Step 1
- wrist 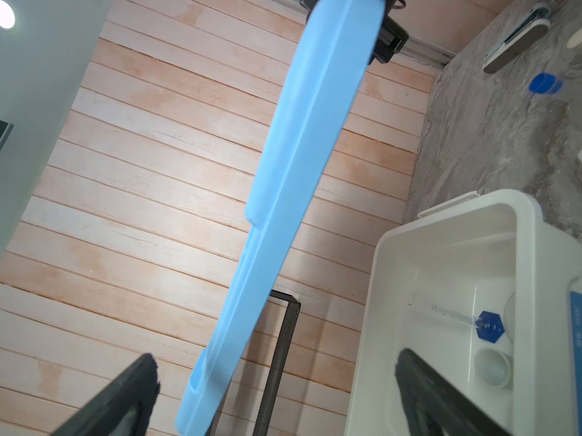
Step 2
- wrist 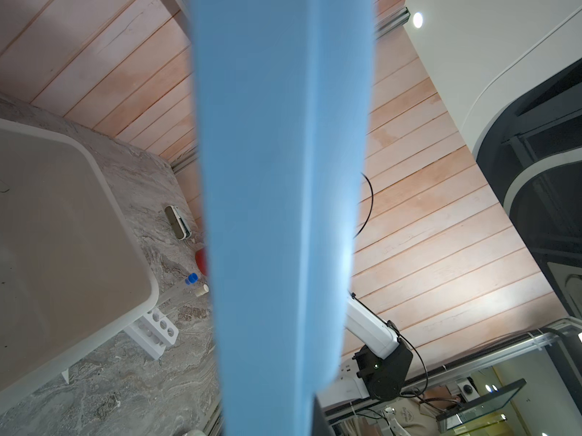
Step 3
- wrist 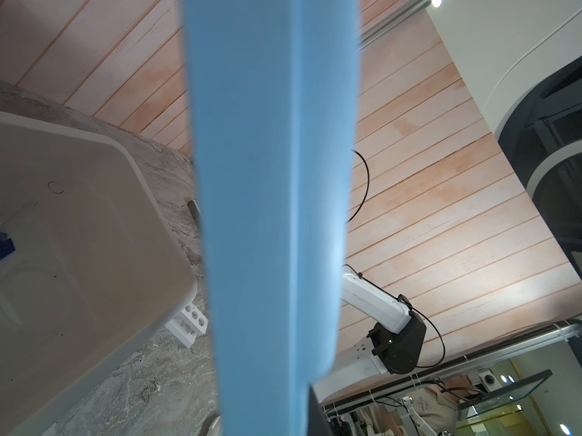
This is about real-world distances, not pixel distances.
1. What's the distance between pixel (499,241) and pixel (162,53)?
1.070m
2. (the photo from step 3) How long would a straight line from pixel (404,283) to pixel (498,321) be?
0.299m
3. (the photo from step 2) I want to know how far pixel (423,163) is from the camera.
0.856m
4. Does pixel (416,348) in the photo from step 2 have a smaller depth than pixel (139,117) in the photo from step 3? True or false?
false
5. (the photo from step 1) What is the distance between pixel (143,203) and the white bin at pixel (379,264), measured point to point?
0.572m
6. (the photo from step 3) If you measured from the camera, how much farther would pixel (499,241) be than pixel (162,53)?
0.296m
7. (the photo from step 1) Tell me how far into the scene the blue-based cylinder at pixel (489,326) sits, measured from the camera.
0.375m
